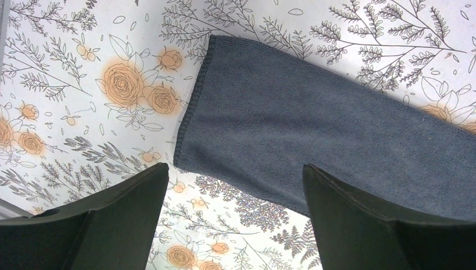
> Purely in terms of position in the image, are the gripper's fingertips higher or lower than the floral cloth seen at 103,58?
lower
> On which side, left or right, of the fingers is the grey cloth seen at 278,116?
right
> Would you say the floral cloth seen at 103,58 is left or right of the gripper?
left
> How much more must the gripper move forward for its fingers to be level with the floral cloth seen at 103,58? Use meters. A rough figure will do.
0.12 m
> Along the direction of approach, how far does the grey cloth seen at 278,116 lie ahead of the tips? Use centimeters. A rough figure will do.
8 cm
